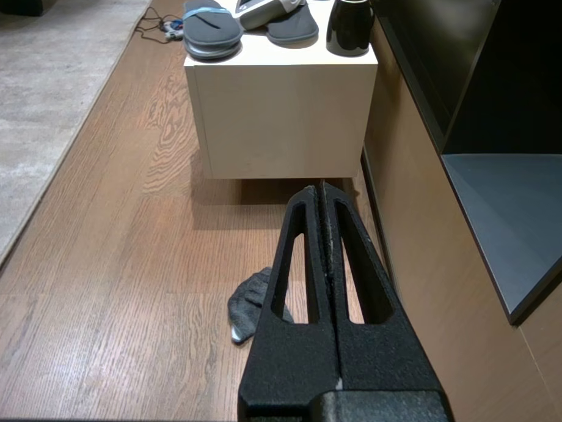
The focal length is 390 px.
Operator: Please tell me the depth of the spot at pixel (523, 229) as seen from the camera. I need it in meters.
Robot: 0.502 m
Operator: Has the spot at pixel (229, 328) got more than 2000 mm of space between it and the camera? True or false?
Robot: false
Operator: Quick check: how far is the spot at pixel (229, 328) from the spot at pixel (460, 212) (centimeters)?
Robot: 51.3 cm
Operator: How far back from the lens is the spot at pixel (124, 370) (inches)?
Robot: 29.7 in
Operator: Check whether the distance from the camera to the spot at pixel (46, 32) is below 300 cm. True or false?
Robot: true
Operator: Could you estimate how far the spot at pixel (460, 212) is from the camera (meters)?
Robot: 0.545 m
